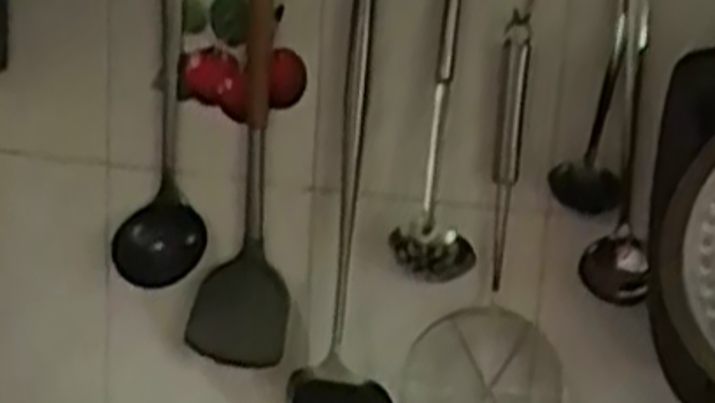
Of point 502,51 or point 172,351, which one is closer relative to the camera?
point 502,51

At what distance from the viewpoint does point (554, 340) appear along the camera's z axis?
997 mm

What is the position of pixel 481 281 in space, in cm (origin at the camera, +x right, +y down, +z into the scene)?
(10.3, 6.6, 98.5)

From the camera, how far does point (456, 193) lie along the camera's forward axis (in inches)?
38.37

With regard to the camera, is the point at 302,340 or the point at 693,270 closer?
the point at 693,270

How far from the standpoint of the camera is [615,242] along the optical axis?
3.087ft

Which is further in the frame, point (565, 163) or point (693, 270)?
point (565, 163)

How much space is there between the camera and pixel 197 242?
103.4 centimetres

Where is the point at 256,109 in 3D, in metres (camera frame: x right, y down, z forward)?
(-0.089, -0.082, 1.041)

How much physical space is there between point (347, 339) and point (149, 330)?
214mm

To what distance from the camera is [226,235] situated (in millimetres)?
1087

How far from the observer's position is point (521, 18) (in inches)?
37.25

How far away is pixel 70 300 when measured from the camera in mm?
1211

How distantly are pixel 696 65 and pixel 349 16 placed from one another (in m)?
0.349

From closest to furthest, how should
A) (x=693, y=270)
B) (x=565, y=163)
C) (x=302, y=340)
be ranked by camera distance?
(x=693, y=270)
(x=565, y=163)
(x=302, y=340)

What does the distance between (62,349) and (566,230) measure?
536mm

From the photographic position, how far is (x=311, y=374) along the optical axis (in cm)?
101.1

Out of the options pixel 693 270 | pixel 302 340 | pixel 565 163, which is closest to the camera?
pixel 693 270

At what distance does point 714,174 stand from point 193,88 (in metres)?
0.483

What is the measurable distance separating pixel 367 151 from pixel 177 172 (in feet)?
0.620

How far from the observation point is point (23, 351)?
1.209 metres

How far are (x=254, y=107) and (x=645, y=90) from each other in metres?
0.334

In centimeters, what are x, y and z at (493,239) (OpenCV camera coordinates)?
(11.2, 3.1, 97.7)
